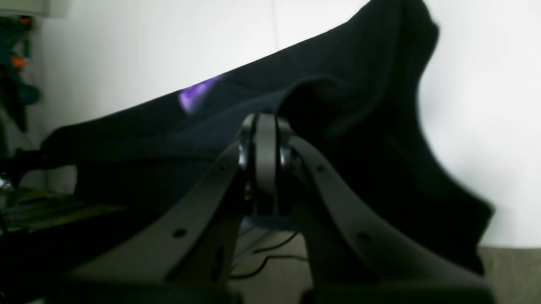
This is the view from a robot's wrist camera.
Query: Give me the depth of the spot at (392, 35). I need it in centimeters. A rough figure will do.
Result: around 18 cm
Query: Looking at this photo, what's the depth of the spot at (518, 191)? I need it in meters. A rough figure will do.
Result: around 0.17 m
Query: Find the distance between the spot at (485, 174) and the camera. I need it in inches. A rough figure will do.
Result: around 7 in
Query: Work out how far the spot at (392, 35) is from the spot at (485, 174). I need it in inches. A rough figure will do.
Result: around 5 in
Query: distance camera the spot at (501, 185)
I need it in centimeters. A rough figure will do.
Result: around 17 cm
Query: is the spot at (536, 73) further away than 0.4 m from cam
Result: no
